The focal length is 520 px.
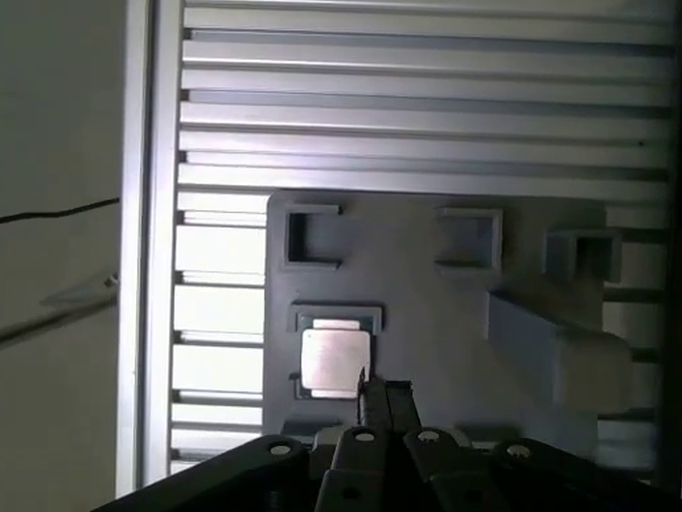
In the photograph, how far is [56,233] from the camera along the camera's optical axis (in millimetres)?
1187

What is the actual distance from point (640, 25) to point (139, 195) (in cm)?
34.2

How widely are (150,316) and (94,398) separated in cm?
99.3

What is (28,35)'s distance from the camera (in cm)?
116.3

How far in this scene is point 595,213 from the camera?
0.332 metres

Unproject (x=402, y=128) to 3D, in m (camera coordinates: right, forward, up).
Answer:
(0.040, 0.336, 0.082)

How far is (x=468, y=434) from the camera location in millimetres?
340

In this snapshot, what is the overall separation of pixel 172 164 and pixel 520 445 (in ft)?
0.946

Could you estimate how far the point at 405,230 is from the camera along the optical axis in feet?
1.095

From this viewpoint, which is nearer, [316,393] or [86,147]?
[316,393]

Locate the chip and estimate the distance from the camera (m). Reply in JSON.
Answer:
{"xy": [332, 360], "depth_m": 0.323}

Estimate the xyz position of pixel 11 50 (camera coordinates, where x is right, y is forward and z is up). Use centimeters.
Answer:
(-74.8, 116.7, 46.5)

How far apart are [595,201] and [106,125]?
1.121m

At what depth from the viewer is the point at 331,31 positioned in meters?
0.333

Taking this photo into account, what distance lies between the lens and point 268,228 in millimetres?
337

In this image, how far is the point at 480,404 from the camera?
339 mm

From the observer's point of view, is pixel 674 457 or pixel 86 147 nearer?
pixel 674 457
